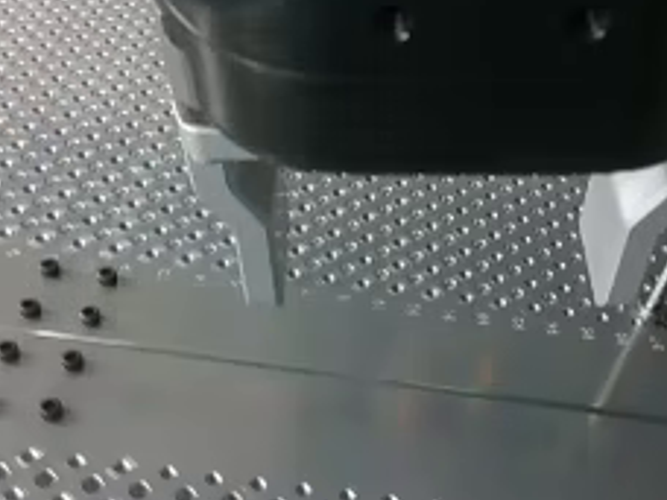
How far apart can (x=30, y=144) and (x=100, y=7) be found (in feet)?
0.61

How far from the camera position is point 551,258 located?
54.2 centimetres

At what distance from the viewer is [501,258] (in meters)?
0.54

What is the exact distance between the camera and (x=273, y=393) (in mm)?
438

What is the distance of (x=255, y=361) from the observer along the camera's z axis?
45.2 cm

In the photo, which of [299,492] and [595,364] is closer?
[299,492]

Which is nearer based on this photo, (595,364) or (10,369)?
(10,369)

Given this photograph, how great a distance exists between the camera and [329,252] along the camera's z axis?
521mm

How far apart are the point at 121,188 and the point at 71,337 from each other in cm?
12.2

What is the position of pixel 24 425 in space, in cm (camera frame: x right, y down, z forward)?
(-13.9, 7.9, 40.9)

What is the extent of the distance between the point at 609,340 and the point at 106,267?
0.28 m

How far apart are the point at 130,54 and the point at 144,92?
0.05 meters

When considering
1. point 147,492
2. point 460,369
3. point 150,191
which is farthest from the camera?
point 150,191

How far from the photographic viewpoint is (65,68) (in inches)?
24.78

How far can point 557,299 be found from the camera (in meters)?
0.52

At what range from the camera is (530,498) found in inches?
16.16

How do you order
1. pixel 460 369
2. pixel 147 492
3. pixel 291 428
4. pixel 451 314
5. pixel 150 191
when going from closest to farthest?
pixel 147 492 < pixel 291 428 < pixel 460 369 < pixel 451 314 < pixel 150 191

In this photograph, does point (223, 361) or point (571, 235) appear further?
point (571, 235)

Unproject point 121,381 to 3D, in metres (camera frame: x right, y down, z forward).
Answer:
(-0.102, 0.063, 0.433)

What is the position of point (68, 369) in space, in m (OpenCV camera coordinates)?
(-0.127, 0.058, 0.434)

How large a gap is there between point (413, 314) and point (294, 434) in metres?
0.11

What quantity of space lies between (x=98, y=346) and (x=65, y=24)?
0.32m

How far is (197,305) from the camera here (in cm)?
47.6
